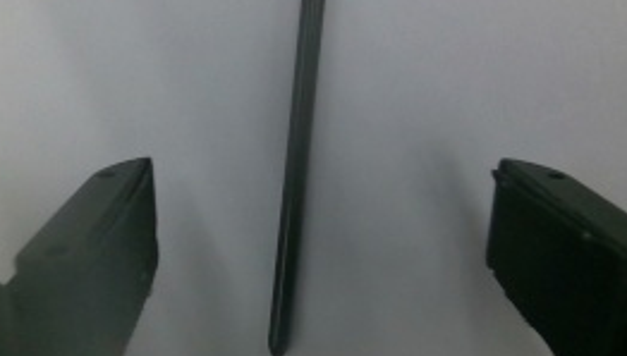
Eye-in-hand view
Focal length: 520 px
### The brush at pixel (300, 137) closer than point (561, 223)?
Nope.

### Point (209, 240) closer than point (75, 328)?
Nope.

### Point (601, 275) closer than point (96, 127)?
Yep.

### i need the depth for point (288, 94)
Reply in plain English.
Roughly 13.3 cm from the viewpoint.

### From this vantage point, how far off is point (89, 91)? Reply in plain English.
It's about 13.6 cm away.

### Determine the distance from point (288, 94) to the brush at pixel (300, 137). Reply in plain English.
1.2 cm

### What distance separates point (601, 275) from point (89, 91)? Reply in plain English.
That's roughly 12.3 cm.

